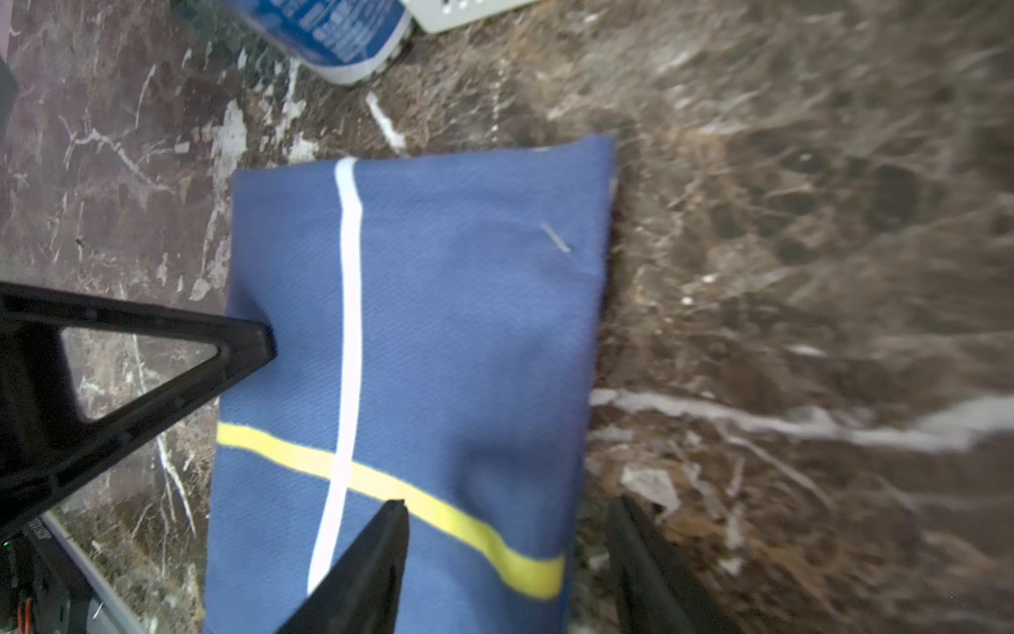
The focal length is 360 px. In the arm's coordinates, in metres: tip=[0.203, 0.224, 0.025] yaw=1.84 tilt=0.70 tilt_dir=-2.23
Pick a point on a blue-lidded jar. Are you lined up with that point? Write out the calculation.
Blue-lidded jar: at (346, 36)
Where the gripper would land if it went straight down: (516, 509)
Offset right in the picture ≈ -0.057 m
Offset up in the picture ≈ 0.144 m
Picture right, in the arm's axes = (cos(yaw), sin(yaw)) = (cos(1.84), sin(1.84)) = (-0.266, 0.964)
Picture up, in the arm's axes = (-sin(yaw), cos(yaw)) = (-0.964, -0.266)
Move = offset right × picture right + offset up × picture up = -0.057 × (-0.266, 0.964) + 0.144 × (-0.964, -0.266) = (-0.124, -0.093) m
New position = tip + move = (0.203, 0.224) + (-0.124, -0.093) = (0.079, 0.131) m
Distance to move = √((-0.124)² + (-0.093)²) = 0.155 m
Lined up (within 0.02 m)? 0.155 ≥ 0.02, so no
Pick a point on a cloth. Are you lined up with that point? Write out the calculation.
Cloth: at (420, 273)
Where the gripper would land if it went straight down: (516, 509)
Offset right in the picture ≈ -0.034 m
Offset up in the picture ≈ 0.066 m
Picture right, in the arm's axes = (cos(yaw), sin(yaw)) = (cos(1.84), sin(1.84)) = (-0.266, 0.964)
Picture up, in the arm's axes = (-sin(yaw), cos(yaw)) = (-0.964, -0.266)
Move = offset right × picture right + offset up × picture up = -0.034 × (-0.266, 0.964) + 0.066 × (-0.964, -0.266) = (-0.055, -0.050) m
New position = tip + move = (0.203, 0.224) + (-0.055, -0.050) = (0.148, 0.174) m
Distance to move = √((-0.055)² + (-0.050)²) = 0.074 m
Lined up (within 0.02 m)? 0.074 ≥ 0.02, so no
